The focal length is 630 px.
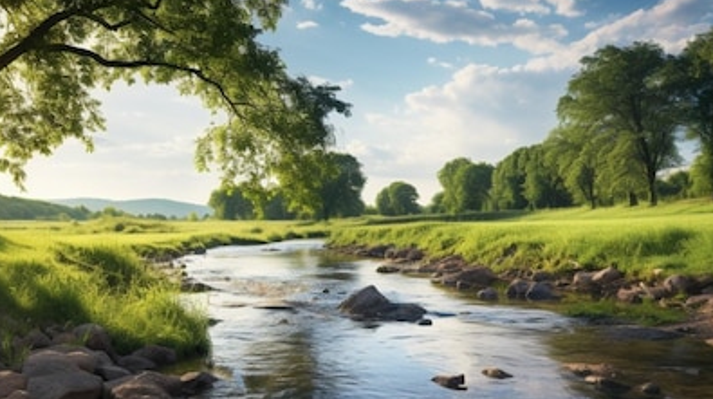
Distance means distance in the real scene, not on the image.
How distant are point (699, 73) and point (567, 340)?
5950cm

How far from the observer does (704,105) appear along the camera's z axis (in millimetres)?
68346

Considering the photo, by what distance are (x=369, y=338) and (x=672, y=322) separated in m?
7.99

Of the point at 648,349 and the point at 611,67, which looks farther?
the point at 611,67

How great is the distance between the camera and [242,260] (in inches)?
1712

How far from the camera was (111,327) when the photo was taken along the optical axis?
41.6 ft

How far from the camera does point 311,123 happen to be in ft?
71.2

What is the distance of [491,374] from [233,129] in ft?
48.8

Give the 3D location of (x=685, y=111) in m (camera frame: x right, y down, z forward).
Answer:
(33.54, -9.05, 67.14)

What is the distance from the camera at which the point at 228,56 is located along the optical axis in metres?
20.5

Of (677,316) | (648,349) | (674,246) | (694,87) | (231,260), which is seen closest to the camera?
(648,349)

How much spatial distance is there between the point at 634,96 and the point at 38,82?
63.3 metres

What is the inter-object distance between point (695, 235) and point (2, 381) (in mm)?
24859

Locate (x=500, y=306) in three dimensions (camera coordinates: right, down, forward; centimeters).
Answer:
(463, 346, 2063)

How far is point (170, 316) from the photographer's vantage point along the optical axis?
14.0 m

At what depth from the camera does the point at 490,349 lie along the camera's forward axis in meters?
14.0

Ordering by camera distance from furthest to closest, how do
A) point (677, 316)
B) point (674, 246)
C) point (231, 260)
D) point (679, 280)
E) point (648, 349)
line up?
point (231, 260), point (674, 246), point (679, 280), point (677, 316), point (648, 349)

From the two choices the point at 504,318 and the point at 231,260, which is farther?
the point at 231,260

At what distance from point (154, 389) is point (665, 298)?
16.6 meters

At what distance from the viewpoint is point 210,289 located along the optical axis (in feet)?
80.8

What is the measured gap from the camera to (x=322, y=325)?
667 inches

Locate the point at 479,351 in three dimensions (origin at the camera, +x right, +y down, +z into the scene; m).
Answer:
(2.64, 3.30, 13.79)

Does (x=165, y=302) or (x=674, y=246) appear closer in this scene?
(x=165, y=302)
